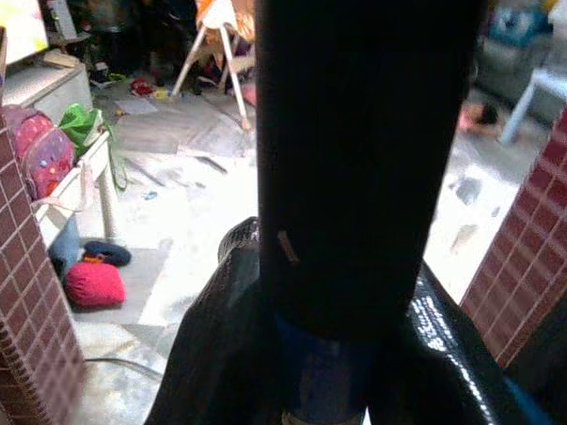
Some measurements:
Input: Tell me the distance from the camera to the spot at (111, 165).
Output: approx. 1086 mm
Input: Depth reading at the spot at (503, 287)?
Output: approx. 727 mm
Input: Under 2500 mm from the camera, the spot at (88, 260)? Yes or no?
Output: yes
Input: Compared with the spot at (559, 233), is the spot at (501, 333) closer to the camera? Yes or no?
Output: no
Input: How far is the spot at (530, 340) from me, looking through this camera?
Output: approx. 666 mm
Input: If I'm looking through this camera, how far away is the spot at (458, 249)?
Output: approx. 1180 mm
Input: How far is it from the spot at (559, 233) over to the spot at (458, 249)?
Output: approx. 586 mm
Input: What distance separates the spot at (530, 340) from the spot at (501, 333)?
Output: approx. 60 mm
